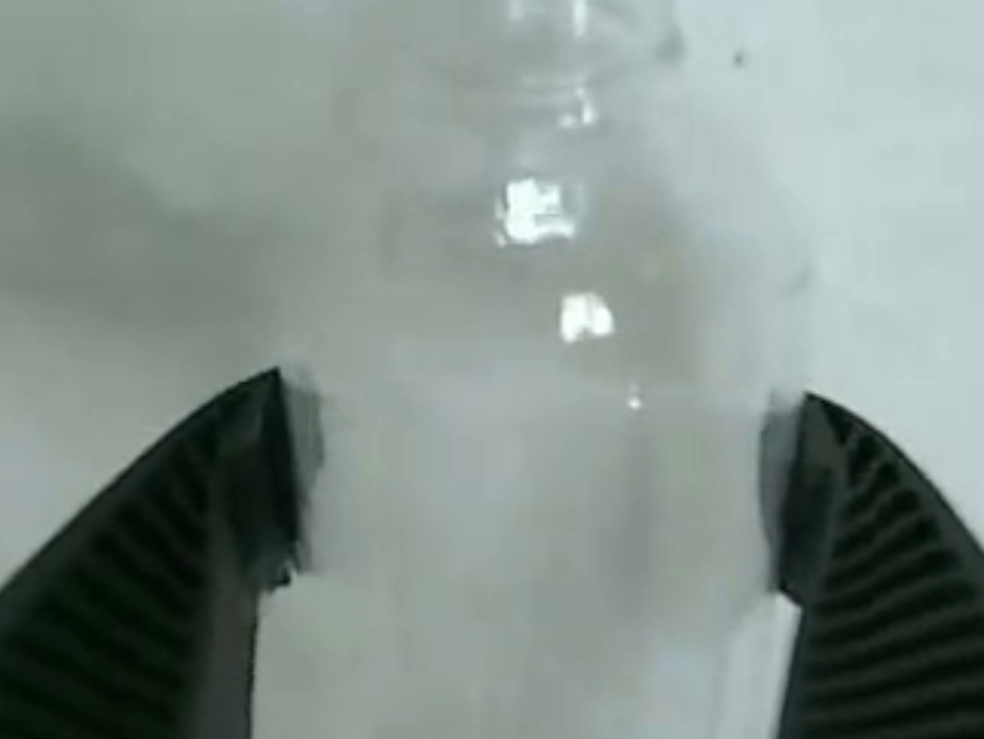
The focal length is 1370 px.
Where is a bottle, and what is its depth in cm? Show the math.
Pixel: (548, 361)
Edges: (323, 412), (755, 475)
Size in pixels = sqrt((755 - 323)^2 + (475 - 412)^2) = 437 px
Real size ≈ 4.3 cm
Depth = focal length * real size / size in pixels = 1370 * 4.3 / 437 = 13.5 cm
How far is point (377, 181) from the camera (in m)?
0.13
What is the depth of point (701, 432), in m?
0.13
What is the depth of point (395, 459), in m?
0.14
